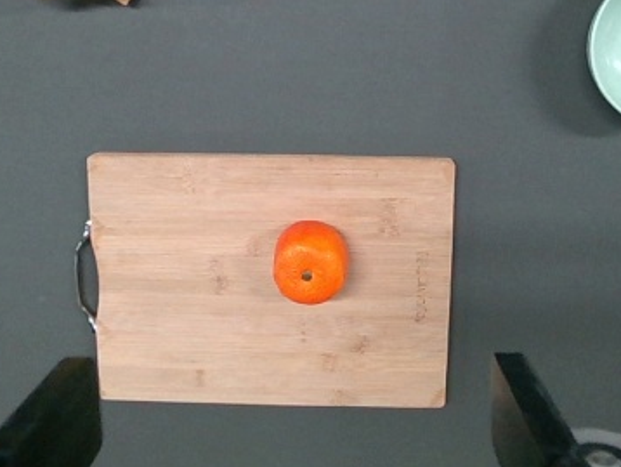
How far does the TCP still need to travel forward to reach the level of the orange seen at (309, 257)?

Looks like 389 mm.

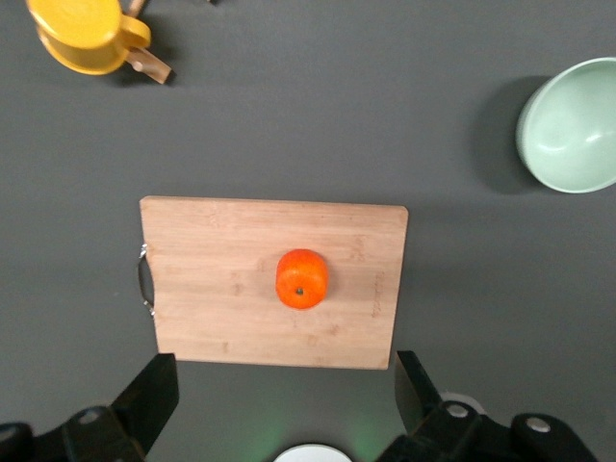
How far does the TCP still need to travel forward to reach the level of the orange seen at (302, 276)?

Looks like 265 mm.

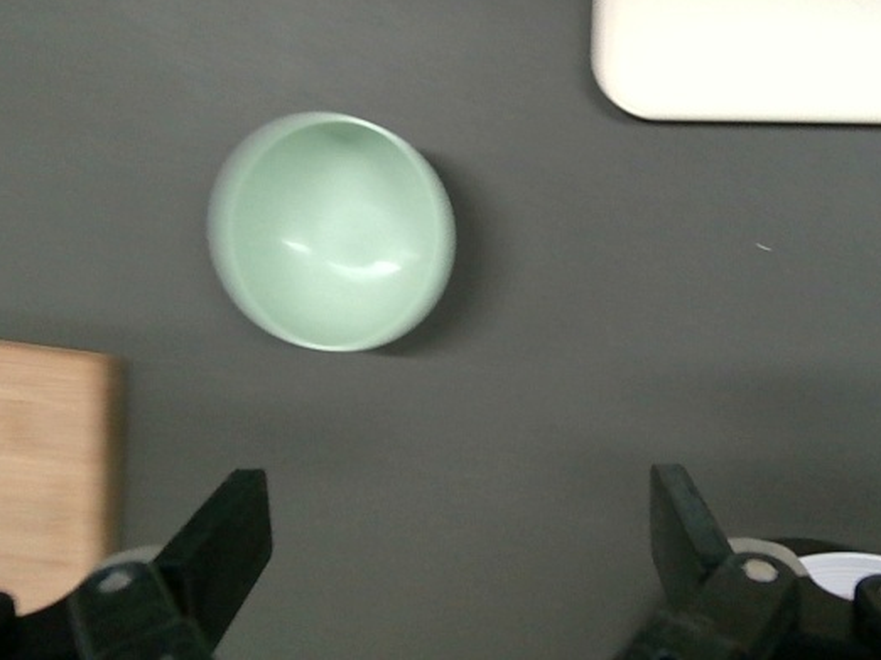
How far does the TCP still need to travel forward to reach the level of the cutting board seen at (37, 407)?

Looks like 274 mm.

